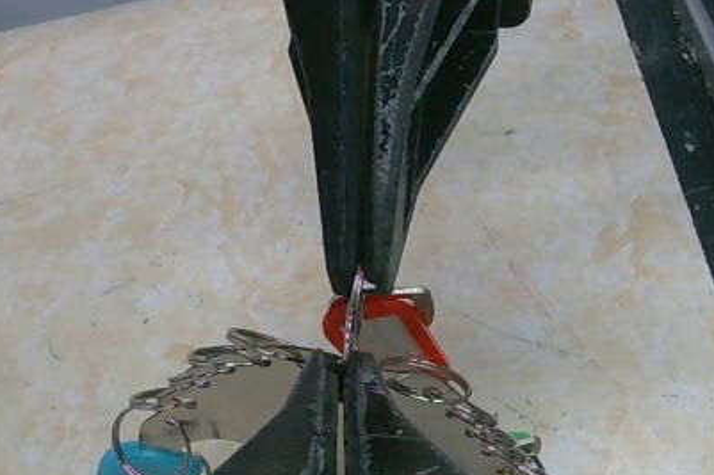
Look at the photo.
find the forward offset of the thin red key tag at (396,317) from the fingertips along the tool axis ~1.4 cm
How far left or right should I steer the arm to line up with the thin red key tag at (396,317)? 1.2 cm to the right
